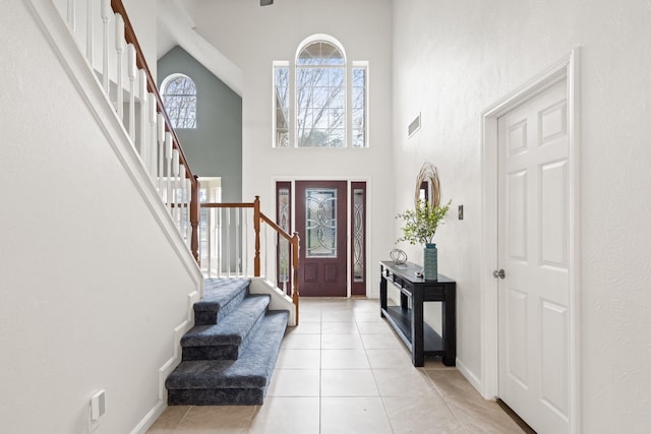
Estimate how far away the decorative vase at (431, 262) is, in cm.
328.1
